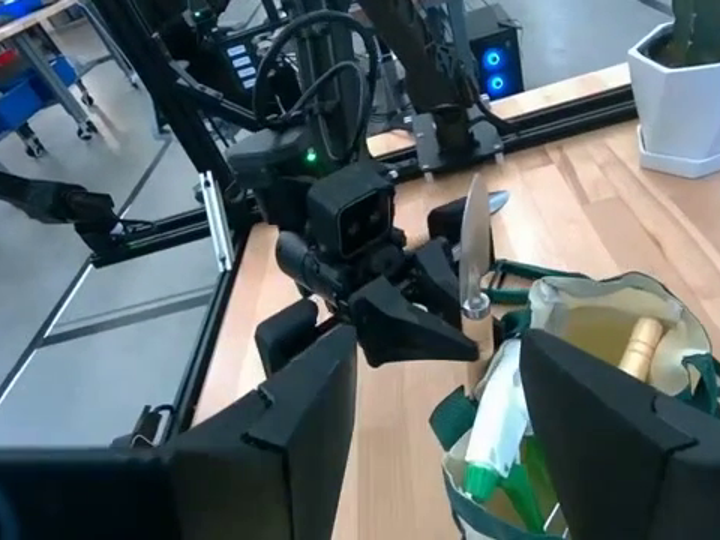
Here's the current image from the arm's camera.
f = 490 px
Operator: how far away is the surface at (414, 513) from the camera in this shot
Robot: About 14.8 in from the camera.
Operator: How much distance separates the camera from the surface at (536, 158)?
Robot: The camera is 26.7 in from the surface at (536, 158).
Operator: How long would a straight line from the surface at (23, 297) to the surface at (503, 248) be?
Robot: Somewhere around 119.3 in.
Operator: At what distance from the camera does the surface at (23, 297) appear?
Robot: It's roughly 110.9 in from the lens.
